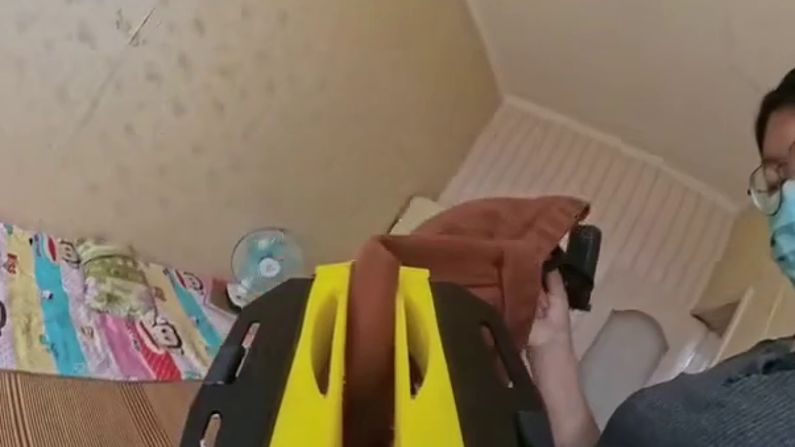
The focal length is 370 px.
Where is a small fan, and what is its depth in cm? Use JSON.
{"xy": [264, 259], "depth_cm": 174.7}
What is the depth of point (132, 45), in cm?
107.2
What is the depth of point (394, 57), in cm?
210.5
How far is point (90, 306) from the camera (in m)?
1.028
